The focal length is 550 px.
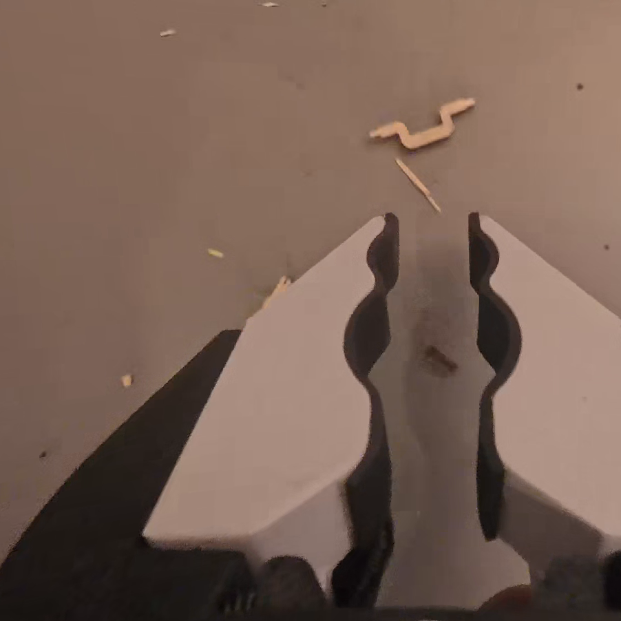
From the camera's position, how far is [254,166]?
176mm

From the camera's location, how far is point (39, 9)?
0.194m

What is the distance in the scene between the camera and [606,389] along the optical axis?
75 mm

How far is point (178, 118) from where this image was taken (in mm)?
183

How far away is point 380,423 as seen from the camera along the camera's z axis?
0.078 m

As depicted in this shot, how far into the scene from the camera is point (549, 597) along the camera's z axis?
0.055 m

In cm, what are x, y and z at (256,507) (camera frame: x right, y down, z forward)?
(-0.5, 2.3, 7.1)

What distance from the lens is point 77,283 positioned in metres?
0.189

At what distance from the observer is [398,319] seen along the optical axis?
164 mm

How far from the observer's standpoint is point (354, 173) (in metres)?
0.169
